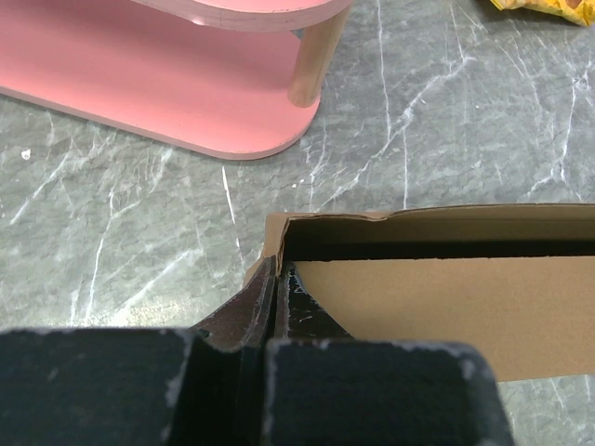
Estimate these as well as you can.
The distance between the lens and pixel x=539, y=277 is 182 mm.
As far as I can tell, pixel x=547, y=190 is 448 mm from the camera.
The distance between the camera and pixel x=310, y=222 comes out to 171 mm.
Between pixel x=501, y=317 and pixel x=321, y=150, the lens is nearest to pixel x=501, y=317.
